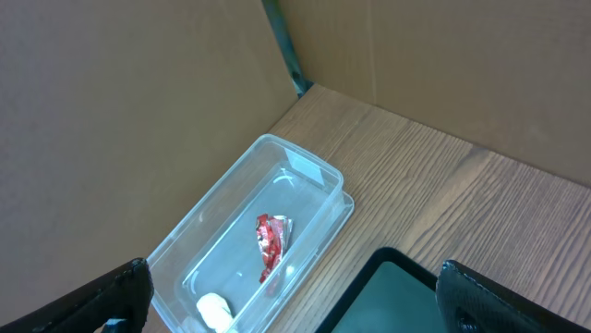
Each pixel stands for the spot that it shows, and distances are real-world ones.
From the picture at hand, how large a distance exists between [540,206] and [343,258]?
1.001 feet

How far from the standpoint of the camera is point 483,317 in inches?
2.88

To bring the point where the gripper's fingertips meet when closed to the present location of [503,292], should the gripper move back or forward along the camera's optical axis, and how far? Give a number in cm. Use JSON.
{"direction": "back", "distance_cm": 2.6}

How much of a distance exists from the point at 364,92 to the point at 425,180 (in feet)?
0.754

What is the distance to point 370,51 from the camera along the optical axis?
53.2 cm

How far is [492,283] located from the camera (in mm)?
74

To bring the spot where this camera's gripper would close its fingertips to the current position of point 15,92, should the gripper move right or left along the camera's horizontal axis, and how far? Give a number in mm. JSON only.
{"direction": "left", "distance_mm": 322}

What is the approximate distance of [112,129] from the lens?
44.5cm

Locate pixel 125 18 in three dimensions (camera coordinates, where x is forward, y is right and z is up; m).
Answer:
(0.395, -0.223, 0.196)

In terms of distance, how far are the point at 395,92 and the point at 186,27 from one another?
0.384m

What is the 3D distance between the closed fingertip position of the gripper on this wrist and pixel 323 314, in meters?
0.407

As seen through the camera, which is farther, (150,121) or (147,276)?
(150,121)

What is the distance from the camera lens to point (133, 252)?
1.869 feet

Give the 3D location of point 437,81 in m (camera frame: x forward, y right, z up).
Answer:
(0.482, 0.234, 0.135)

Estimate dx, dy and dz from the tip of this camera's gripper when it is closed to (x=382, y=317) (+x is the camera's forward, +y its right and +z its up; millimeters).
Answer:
(328, 128, -181)

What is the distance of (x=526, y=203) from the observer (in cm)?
45.1

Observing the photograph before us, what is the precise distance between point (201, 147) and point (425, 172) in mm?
419

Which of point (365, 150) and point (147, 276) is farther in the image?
point (365, 150)

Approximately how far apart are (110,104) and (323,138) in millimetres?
393

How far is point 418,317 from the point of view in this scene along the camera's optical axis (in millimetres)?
410

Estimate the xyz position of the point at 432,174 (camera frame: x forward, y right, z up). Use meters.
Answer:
(0.522, 0.245, -0.016)

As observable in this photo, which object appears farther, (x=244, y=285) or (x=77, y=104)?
(x=244, y=285)

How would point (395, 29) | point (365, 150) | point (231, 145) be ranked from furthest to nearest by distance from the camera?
point (231, 145) → point (365, 150) → point (395, 29)

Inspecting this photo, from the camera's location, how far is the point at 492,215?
17.97 inches

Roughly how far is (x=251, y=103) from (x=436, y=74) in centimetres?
35.3

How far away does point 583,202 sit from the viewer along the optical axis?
43.0 centimetres

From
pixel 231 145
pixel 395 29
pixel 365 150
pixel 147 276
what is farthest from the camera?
pixel 231 145
